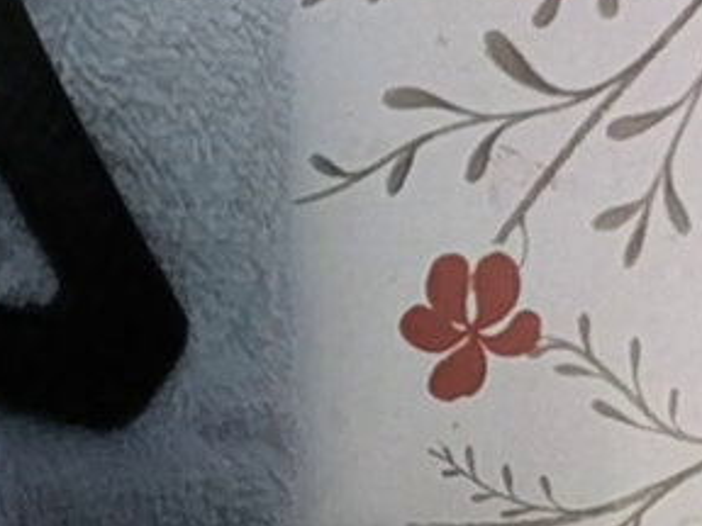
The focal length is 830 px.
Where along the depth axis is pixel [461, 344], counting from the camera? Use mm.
108
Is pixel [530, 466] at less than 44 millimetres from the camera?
no
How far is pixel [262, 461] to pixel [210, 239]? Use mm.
31
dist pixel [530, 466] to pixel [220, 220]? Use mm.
53
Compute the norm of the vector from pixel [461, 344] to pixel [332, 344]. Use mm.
17
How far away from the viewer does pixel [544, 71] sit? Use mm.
110
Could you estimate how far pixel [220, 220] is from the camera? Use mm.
113
